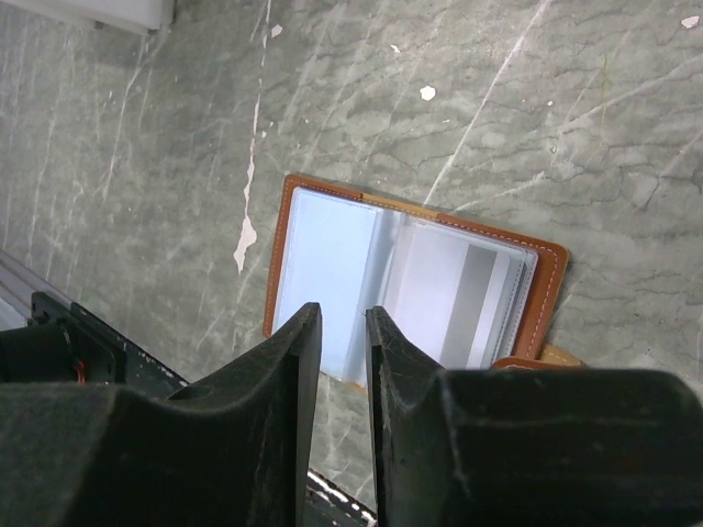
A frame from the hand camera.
(1) Which lies at a shorter distance from the camera: point 504,137 or point 41,90?
1: point 41,90
2: point 504,137
Solution: 2
(2) How far off is point 398,192 from whoever took this picture?
1: 8 inches
2: 15 inches
Solution: 1
(3) Work out how far point 213,153 is from the camera's viewpoint.
1: 24 inches
2: 12 inches
Solution: 2
(4) How far from the camera would you say point 131,220 is?
1: 31 inches
2: 15 inches
Solution: 2
